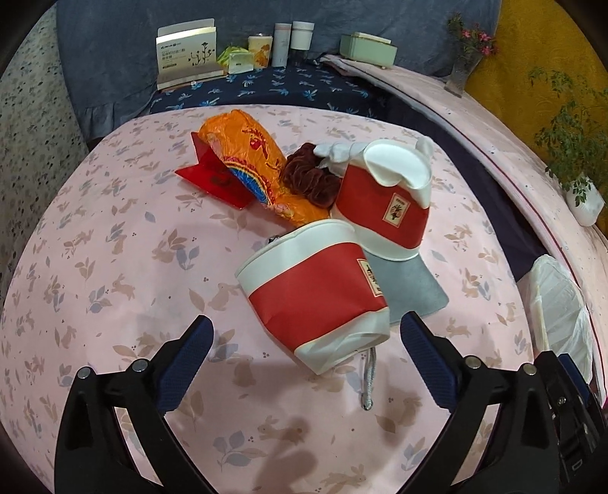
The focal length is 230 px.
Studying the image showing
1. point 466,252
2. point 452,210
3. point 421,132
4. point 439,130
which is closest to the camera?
point 466,252

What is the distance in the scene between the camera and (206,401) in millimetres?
118

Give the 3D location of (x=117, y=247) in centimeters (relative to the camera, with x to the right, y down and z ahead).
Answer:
(-17.8, 0.1, 17.0)

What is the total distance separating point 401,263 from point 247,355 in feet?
0.476

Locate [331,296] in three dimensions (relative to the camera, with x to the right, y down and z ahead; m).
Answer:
(0.015, 0.028, 0.131)

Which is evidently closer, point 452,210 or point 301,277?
point 301,277

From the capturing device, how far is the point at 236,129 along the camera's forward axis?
155 mm

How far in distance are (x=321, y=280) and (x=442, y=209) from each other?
0.208 metres

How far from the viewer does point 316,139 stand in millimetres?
300

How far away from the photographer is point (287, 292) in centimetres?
13.8

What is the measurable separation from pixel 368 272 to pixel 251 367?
0.098m

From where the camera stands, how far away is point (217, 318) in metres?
0.153

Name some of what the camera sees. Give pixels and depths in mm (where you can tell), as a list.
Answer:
- orange wrapper [247, 152]: 154 mm
- pink cloth table [95, 266]
- dark red scrunchie [312, 179]: 189 mm
- grey cloth [410, 289]: 178 mm

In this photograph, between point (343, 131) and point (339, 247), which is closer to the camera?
point (339, 247)

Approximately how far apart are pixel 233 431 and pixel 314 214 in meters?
0.176

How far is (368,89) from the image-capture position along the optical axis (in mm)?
615

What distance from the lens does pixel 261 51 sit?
1.948 feet

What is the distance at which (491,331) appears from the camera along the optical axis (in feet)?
0.533
